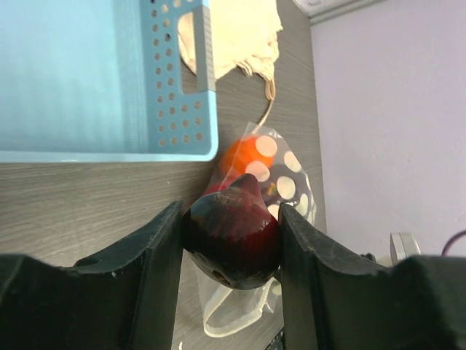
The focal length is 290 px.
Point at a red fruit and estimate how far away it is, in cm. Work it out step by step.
Location: (230, 232)
Opposite edges: (210, 194), (259, 287)
Span in the image = sqrt((259 - 210)**2 + (287 - 194)**2) = 105 px
Real span ~ 4.7 cm
Distance = focal length * real span / span in the image = 290 * 4.7 / 105 = 13.0 cm
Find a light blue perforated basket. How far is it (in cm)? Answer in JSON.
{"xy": [91, 91], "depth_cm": 25.1}
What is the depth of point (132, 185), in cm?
28.4
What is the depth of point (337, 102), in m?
0.808
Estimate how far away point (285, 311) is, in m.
0.108
